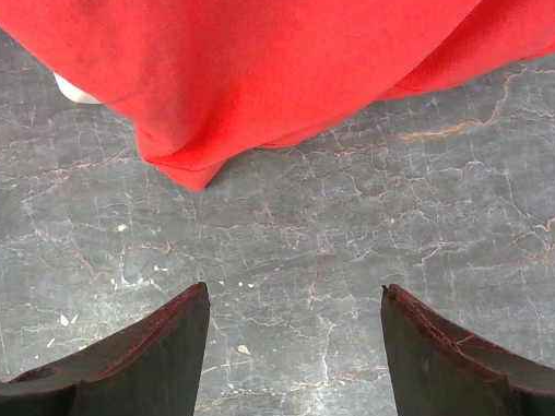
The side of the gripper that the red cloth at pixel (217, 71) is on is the left.
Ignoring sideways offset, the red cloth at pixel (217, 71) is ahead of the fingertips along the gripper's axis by 10.3 cm.
